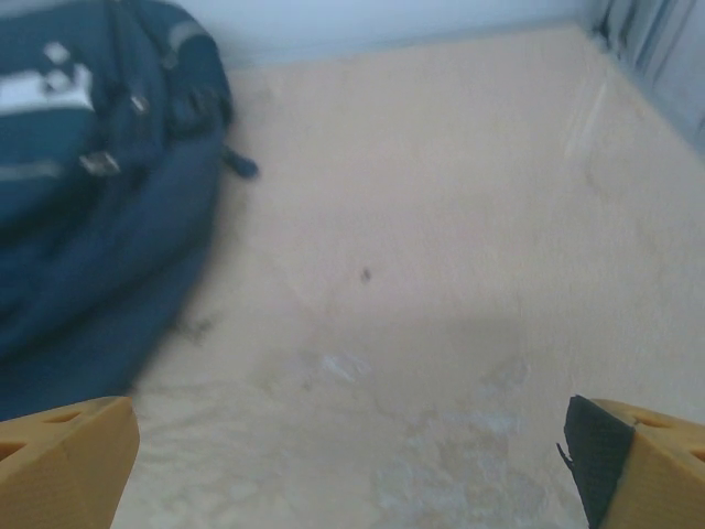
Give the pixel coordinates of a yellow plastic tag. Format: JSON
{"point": null}

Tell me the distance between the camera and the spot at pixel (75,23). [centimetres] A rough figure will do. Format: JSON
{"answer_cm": 35}

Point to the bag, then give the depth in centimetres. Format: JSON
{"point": [88, 187], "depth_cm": 22}

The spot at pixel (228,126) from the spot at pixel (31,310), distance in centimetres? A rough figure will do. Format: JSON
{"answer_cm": 20}

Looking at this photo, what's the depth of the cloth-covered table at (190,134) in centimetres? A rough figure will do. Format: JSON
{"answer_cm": null}

